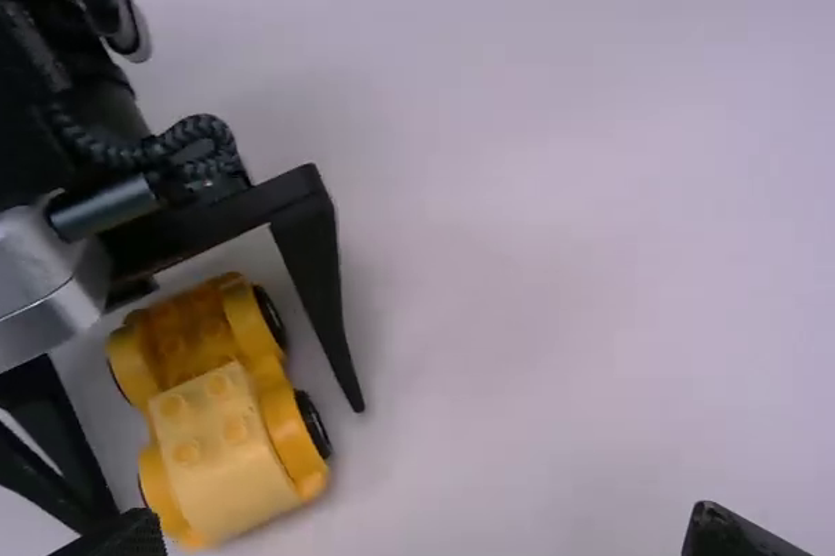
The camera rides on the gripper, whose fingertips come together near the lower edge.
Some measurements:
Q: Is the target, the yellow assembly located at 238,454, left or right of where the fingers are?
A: left
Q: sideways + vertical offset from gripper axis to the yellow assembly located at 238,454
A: left: 57 mm; down: 33 mm
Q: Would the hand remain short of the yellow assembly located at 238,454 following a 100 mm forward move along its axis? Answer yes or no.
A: no
